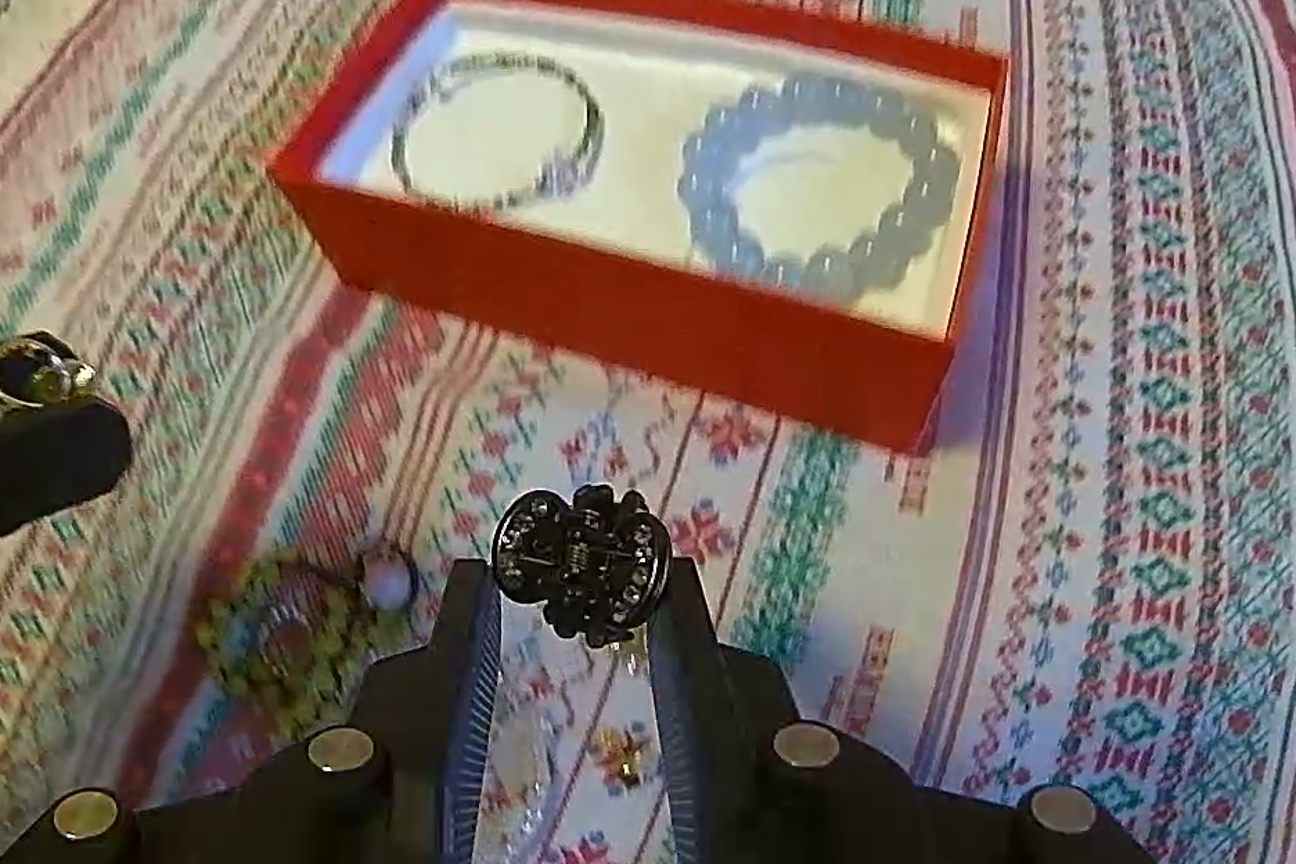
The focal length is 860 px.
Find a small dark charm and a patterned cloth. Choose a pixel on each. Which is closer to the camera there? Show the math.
Small dark charm: at (591, 557), depth ~ 12.2 cm
Patterned cloth: at (1292, 532), depth ~ 16.7 cm
Depths: 12.2 < 16.7
Answer: small dark charm
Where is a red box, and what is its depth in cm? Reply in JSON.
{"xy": [814, 363], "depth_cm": 18.7}
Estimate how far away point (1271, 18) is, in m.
0.234
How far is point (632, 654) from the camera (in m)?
0.198
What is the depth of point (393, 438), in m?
0.238
